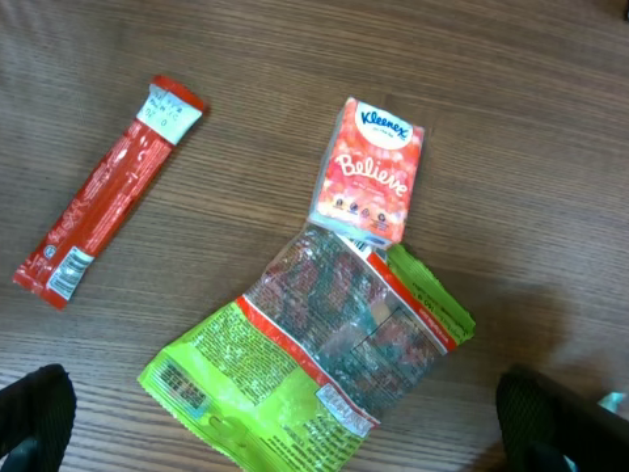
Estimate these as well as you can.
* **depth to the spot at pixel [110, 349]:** 260 millimetres
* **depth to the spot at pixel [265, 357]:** 260 millimetres
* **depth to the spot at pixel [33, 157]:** 240 millimetres
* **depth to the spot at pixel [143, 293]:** 260 millimetres
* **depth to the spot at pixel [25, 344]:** 250 millimetres
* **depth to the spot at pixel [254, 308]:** 254 millimetres
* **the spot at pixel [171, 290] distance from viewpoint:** 263 millimetres
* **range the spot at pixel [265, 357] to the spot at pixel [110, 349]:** 98 millimetres
